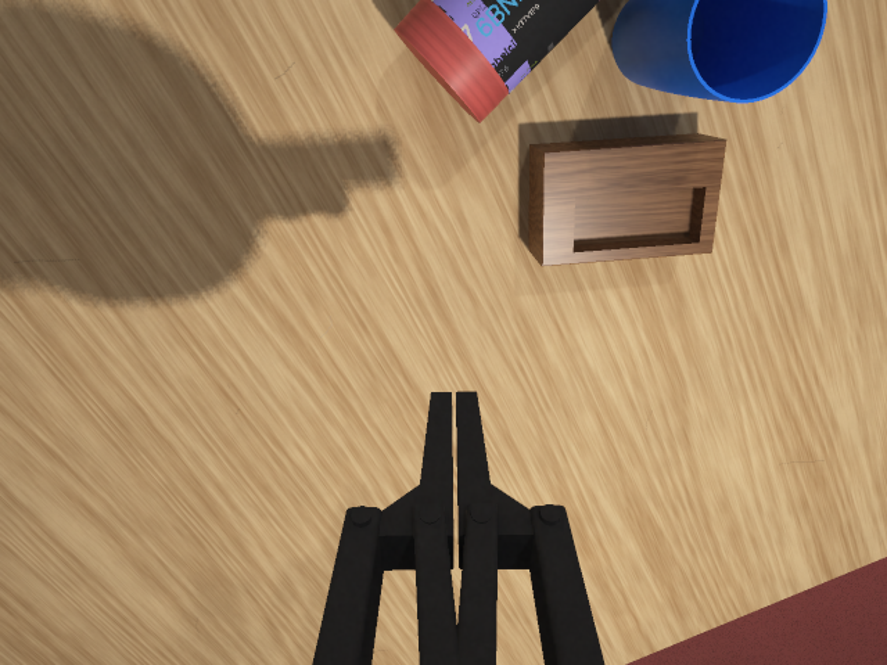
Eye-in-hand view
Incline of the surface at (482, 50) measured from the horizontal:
8 degrees
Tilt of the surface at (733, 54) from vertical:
3 degrees
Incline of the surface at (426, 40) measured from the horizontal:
33 degrees
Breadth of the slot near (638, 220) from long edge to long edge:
0.9 inches
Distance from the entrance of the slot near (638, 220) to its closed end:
0.4 inches
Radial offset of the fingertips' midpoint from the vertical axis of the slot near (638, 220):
3.7 inches
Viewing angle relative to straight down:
24 degrees
